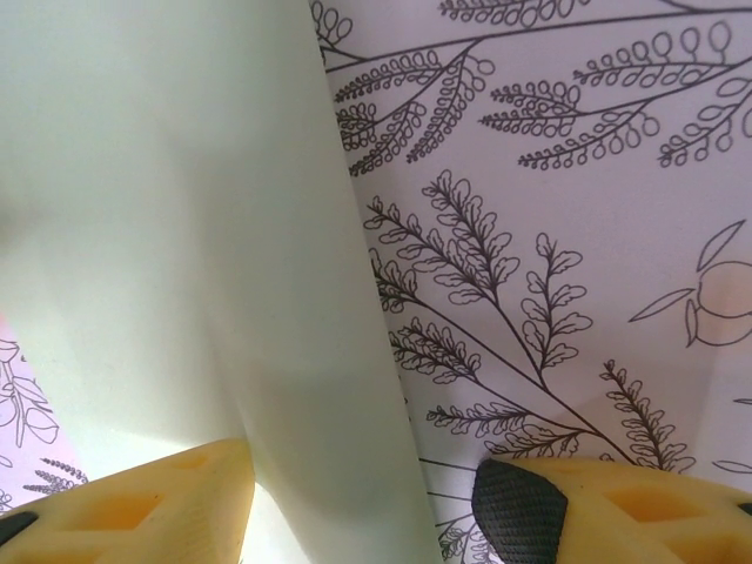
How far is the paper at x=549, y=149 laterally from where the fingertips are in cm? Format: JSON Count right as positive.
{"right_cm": 2.3}
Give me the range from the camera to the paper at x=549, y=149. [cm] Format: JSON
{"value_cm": 6.4}
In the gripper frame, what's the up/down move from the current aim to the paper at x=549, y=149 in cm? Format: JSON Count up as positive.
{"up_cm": 6.1}
